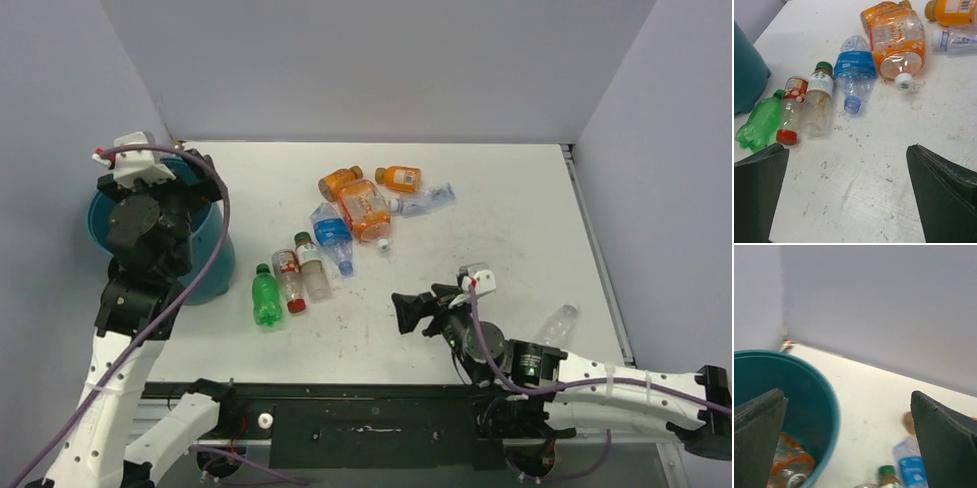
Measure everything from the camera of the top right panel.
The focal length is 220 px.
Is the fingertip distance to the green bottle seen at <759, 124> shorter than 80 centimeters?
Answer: Yes
